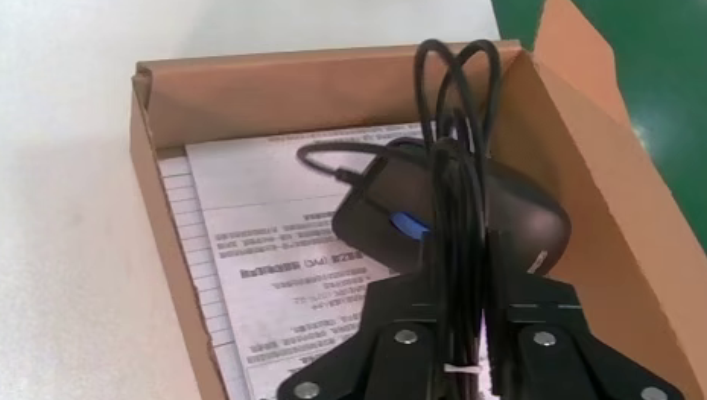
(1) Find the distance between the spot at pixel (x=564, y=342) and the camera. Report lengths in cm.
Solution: 11
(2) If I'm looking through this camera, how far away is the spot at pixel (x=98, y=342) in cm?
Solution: 25
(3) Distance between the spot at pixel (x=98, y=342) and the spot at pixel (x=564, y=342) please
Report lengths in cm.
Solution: 20
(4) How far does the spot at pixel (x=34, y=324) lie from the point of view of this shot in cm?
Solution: 25
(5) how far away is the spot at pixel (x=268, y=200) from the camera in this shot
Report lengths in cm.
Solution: 28
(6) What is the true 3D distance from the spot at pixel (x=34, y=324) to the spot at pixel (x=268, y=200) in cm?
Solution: 10
